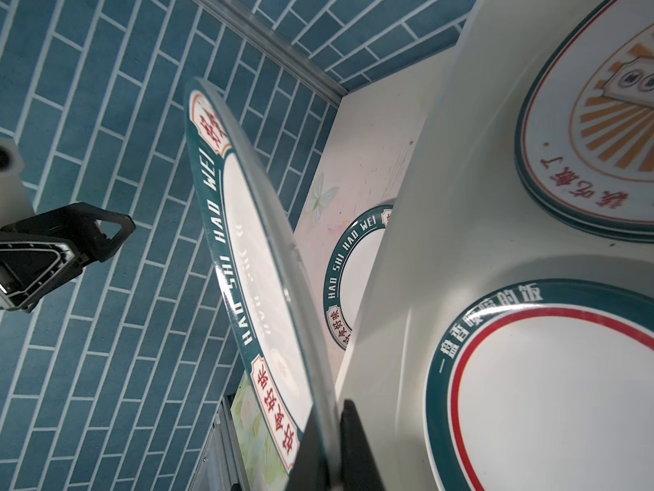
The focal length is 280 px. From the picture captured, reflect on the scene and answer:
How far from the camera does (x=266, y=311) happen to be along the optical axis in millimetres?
176

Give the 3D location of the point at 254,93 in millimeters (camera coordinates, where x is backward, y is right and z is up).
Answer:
(-584, -148, 291)

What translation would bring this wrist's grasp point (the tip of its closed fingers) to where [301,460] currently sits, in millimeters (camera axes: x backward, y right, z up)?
(27, -6, 5)

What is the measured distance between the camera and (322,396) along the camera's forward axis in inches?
2.77

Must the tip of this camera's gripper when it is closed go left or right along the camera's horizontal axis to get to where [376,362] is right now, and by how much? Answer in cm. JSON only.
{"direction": "right", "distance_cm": 4.3}

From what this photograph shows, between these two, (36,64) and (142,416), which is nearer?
(36,64)

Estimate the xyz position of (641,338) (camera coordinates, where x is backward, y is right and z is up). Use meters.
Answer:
(-0.146, 0.171, -0.047)

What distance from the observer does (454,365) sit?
22.5 cm

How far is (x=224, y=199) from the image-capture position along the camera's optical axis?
16.4cm

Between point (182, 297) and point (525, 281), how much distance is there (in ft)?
1.978

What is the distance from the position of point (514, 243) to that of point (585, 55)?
0.457ft

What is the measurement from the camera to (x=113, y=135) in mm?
487

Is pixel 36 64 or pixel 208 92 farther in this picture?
pixel 36 64

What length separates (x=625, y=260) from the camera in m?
0.173

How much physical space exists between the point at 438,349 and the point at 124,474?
0.769 m

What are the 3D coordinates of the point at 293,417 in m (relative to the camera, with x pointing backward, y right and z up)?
(-0.150, -0.018, -0.089)

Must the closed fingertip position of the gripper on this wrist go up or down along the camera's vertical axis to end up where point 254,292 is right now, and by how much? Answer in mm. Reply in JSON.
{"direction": "up", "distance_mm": 24}

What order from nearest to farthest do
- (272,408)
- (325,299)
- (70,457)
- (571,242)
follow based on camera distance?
1. (272,408)
2. (571,242)
3. (325,299)
4. (70,457)

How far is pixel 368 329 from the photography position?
230 millimetres

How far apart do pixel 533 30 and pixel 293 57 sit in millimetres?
473

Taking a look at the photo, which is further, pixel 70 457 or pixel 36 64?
pixel 70 457

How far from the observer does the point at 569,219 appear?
0.186 meters

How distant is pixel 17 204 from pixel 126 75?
324 mm

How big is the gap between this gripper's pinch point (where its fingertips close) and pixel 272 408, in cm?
9.7

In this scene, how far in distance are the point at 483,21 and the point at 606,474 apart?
0.296 metres

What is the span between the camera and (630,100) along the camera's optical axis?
0.185 meters

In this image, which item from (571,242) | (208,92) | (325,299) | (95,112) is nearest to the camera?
(208,92)
